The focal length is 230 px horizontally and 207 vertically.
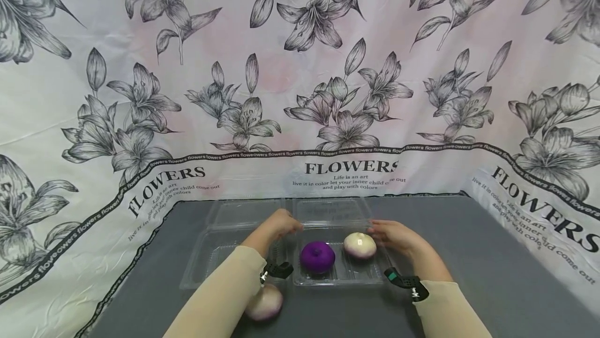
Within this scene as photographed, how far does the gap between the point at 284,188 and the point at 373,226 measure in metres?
0.313

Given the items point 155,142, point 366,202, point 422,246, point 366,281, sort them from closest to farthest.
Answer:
point 422,246 < point 366,281 < point 155,142 < point 366,202

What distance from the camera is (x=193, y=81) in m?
0.570

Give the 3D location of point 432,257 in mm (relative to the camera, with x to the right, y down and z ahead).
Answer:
(273, 193, 453)

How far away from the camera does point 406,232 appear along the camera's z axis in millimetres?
499

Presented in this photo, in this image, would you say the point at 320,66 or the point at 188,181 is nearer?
the point at 320,66

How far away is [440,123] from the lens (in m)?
0.653

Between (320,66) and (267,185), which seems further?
(267,185)

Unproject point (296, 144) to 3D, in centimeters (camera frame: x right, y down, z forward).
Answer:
(0.3, -8.3, 69.1)

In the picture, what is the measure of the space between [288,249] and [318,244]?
0.246ft

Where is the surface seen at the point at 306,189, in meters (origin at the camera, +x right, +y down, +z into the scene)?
(0.038, 0.075, 0.773)

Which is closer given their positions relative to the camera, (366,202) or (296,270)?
(296,270)

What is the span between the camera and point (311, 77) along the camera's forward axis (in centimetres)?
58.0

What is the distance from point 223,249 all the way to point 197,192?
0.249 m

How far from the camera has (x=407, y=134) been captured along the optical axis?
665mm

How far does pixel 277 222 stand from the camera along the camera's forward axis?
495 millimetres

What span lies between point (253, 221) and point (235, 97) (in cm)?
43.1

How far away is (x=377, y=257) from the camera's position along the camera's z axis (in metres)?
0.581

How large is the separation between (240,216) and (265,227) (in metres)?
0.310

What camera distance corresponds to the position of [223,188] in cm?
77.1

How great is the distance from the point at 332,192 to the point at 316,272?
322mm

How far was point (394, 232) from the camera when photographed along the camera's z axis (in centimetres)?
51.1

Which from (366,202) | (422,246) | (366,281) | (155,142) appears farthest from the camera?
(366,202)
